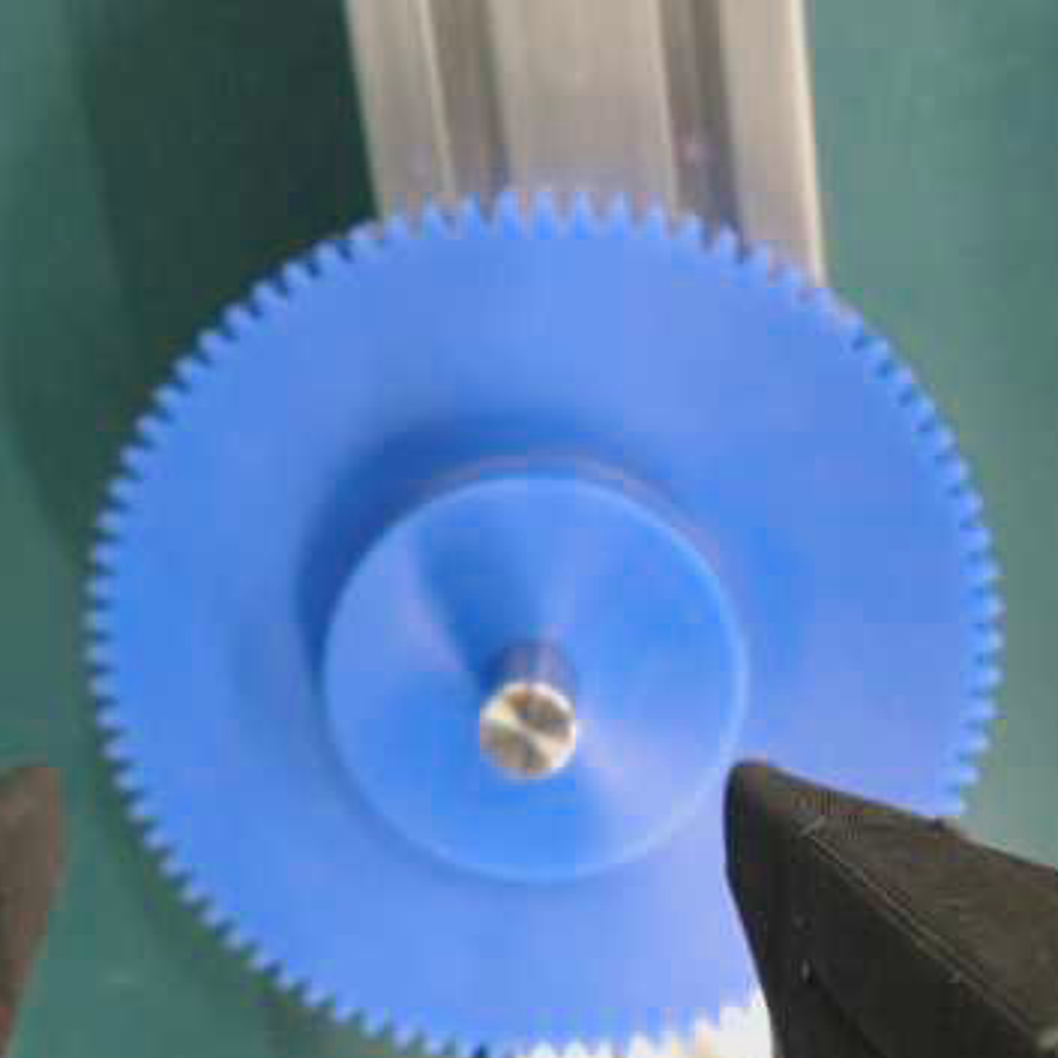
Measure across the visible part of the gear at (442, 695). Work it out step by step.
True size ≈ 12.9 cm
Edges: (206, 908), (859, 320)
Apparent size = √((859 - 206)² + (908 - 320)²) = 879 px
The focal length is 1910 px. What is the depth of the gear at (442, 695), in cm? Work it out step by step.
Depth = focal length × true size / apparent size = 1910 × 12.9 / 879 = 28.0 cm
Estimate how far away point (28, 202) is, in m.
0.316
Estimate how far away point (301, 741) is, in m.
0.278
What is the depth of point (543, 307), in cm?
25.8
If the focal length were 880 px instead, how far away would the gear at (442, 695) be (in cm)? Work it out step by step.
Depth = focal length × true size / apparent size = 880 × 12.9 / 879 = 12.9 cm
